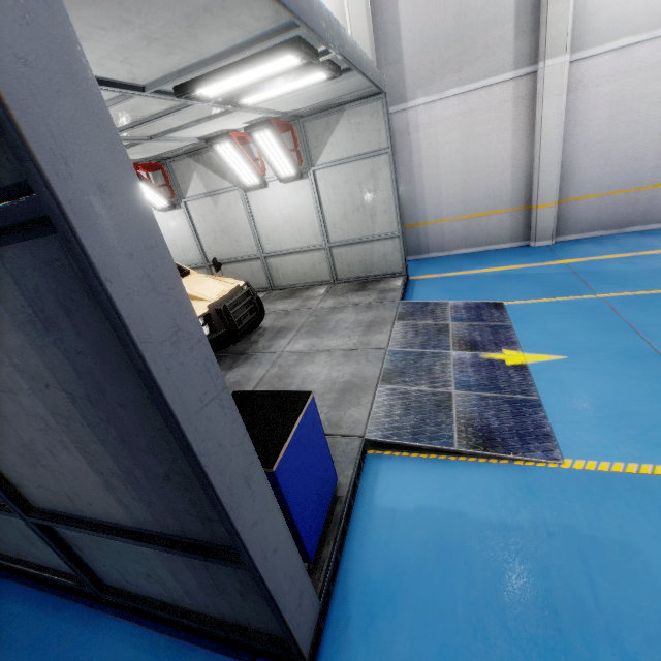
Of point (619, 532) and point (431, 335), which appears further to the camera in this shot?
point (431, 335)

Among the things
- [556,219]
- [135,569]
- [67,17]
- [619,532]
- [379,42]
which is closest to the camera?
[67,17]

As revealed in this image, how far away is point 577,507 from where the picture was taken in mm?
2883

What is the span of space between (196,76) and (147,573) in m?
4.74

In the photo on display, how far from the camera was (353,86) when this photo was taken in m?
5.92

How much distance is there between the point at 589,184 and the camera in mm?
8234

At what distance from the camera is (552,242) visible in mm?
8852

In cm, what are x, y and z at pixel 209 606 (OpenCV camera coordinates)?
(-88, 200, 239)

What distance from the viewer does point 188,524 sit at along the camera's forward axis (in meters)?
1.83

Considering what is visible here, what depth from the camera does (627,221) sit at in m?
8.37

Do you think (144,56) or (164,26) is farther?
(144,56)

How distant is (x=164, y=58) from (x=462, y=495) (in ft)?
16.2

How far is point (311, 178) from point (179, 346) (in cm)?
776

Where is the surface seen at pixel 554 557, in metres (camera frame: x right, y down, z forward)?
(1.76, 1.78, 2.60)

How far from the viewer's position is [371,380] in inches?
190

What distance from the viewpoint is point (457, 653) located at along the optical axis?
7.32ft

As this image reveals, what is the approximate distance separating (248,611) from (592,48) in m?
11.2

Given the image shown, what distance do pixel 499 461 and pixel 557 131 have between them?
8.21 metres

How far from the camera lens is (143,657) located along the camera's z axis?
2.59 m

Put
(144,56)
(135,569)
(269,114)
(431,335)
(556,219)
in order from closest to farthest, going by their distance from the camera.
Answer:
(135,569)
(144,56)
(431,335)
(269,114)
(556,219)

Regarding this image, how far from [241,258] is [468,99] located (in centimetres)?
718

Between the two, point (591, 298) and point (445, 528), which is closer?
point (445, 528)

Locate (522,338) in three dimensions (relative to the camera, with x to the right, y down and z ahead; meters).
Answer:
(3.09, 0.12, 5.32)
